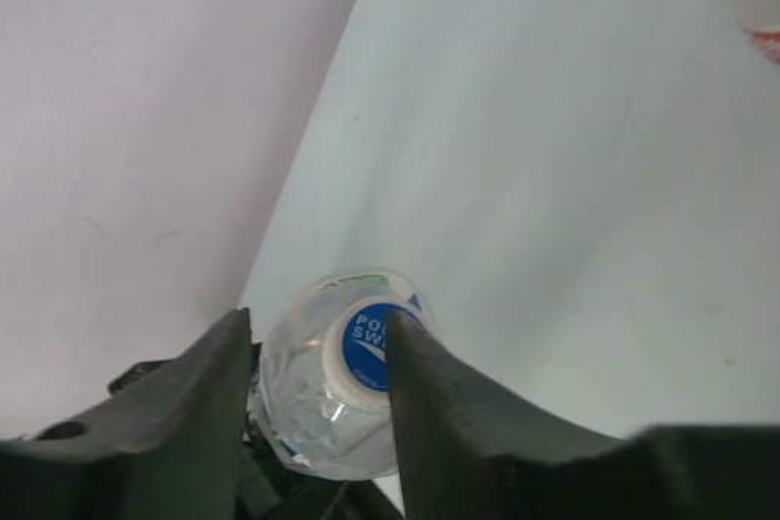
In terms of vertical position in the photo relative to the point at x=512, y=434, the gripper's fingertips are further up.
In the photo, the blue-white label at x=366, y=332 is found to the right of the gripper.
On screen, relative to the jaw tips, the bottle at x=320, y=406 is lower.
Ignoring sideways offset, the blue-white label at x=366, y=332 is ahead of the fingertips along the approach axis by 0.6 centimeters.
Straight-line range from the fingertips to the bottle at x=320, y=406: 4.3 centimeters.
